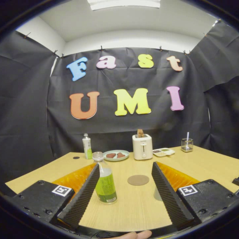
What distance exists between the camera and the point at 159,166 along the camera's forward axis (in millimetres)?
123

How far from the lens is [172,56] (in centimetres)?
105.4

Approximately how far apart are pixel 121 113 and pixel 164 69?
2.593 ft

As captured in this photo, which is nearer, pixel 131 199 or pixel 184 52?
pixel 131 199

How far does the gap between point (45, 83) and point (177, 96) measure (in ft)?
4.767

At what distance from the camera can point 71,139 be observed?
3.122 feet

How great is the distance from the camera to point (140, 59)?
1.066m

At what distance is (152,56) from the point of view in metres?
1.078

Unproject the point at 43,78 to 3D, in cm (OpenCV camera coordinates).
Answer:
(-85.4, -53.4, 87.3)

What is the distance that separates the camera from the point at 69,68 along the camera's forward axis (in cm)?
106.5

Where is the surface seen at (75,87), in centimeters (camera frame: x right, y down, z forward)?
(-48.0, -40.1, 104.0)

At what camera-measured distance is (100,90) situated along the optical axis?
1034mm

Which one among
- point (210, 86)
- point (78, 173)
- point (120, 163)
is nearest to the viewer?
point (78, 173)

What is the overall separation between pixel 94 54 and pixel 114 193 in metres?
1.504

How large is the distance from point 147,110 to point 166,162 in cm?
59.1

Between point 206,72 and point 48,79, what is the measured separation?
1.839 meters

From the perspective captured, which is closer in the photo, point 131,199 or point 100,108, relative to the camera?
point 131,199

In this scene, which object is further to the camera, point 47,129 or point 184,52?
point 184,52

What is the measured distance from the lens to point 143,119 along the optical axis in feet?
3.187

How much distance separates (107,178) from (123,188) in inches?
6.74

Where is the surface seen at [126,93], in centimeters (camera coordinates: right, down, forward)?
(6.4, -28.9, 102.1)

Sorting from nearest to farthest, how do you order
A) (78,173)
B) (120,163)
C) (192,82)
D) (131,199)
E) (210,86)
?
(78,173)
(131,199)
(120,163)
(210,86)
(192,82)

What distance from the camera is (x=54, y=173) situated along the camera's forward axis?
0.428m
